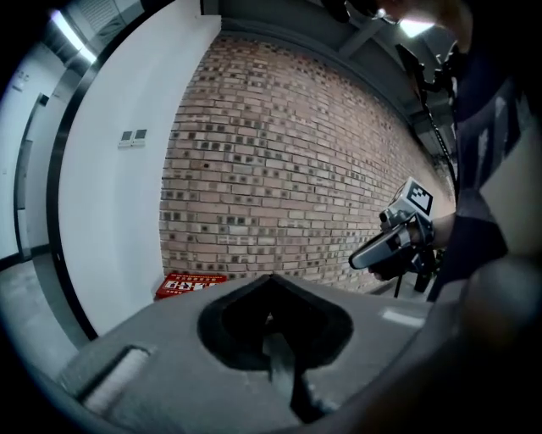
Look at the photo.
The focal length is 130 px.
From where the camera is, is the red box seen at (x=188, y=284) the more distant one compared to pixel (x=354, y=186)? Nope
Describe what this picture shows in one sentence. A fisheye view shows a grey surface with a dark gripper part in the foreground, a brick wall and a white wall behind it, a red item with writing near the wall, and a person on the right holding a device with a black-and-white square marker on it.
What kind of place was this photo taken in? It was taken indoors, in a room with a brick wall and ceiling lights.
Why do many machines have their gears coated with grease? Grease reduces friction and wear between the gear teeth as they move against each other.
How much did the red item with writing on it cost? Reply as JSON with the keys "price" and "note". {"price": null, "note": "The photo can't show what the red item cost."}
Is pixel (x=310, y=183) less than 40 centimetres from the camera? Nope
